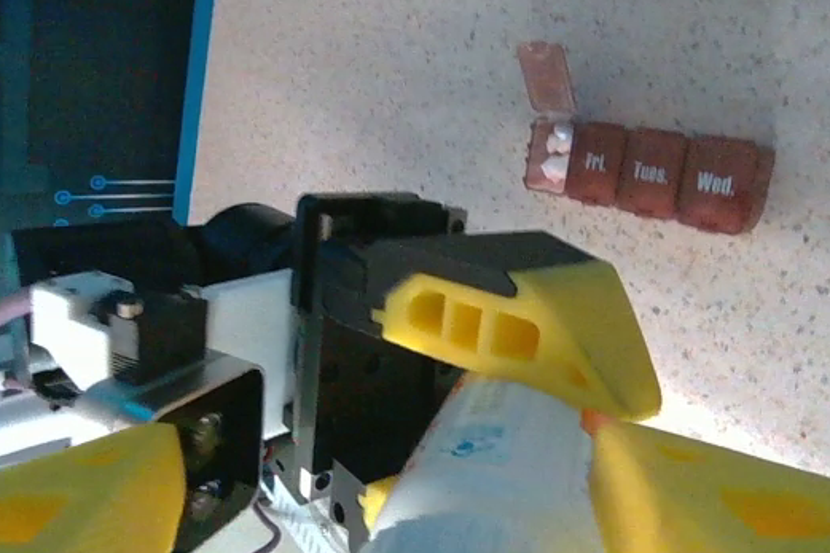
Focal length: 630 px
(1) Does the left side of the frame lie nearer to the lid than the right side does? Format: JSON
Solution: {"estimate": "no"}
(2) Turn this picture through a full turn: is the lid then on the right or left of it? Format: JSON
Solution: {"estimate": "right"}
(3) Flicking between left and right images of a stereo camera here, which would appear to jump less: the lid or the bottle @ 486,488? Format: JSON
Solution: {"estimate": "the lid"}
